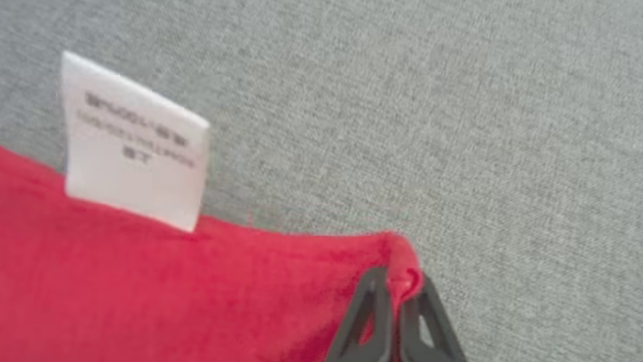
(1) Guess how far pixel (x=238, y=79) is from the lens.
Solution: 14.7 cm
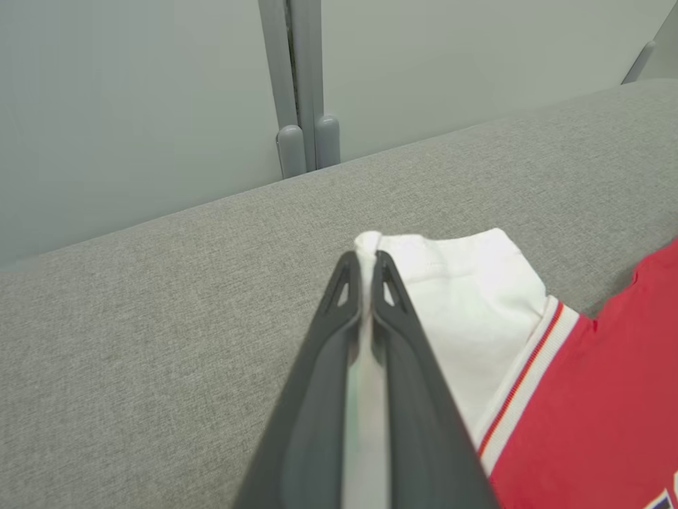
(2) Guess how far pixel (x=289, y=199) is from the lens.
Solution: 27.5 cm
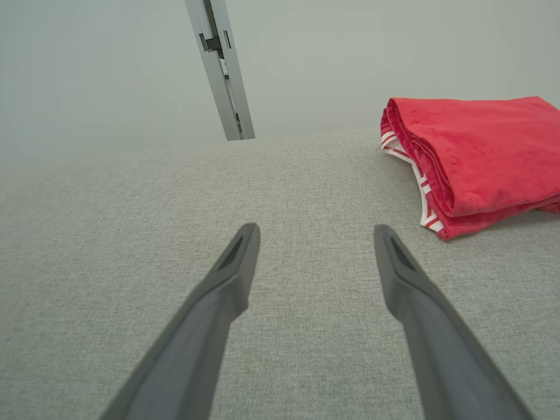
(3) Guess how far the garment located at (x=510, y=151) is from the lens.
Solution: 21.2 cm
